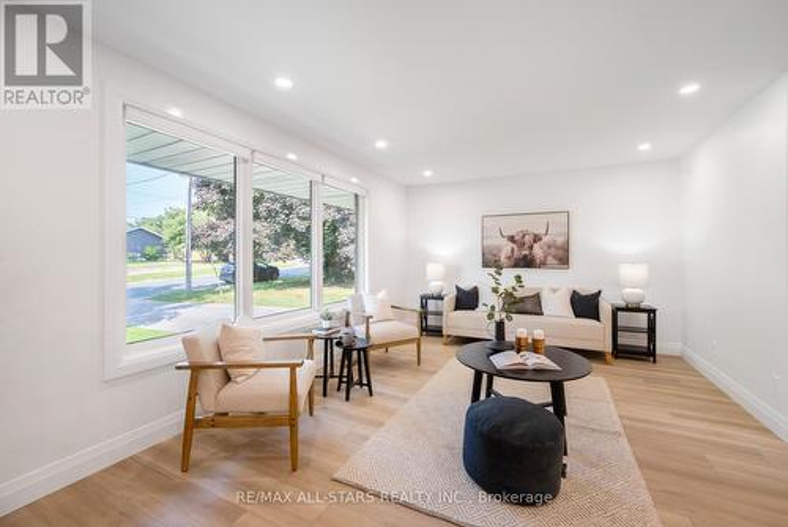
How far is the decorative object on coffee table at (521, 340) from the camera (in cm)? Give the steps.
Edges: (521, 328), (521, 352)
Physical size ≈ 19.2 cm
Apparent size = 352 − 328 = 24 px
Focal length ≈ 340 px
Distance from the camera = focal length × physical size / apparent size = 340 × 19.2 / 24 = 272.0 cm
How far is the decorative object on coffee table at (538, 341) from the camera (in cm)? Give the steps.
Edges: (538, 329), (538, 354)
Physical size ≈ 19.5 cm
Apparent size = 354 − 329 = 25 px
Distance from the camera = focal length × physical size / apparent size = 340 × 19.5 / 25 = 265.2 cm
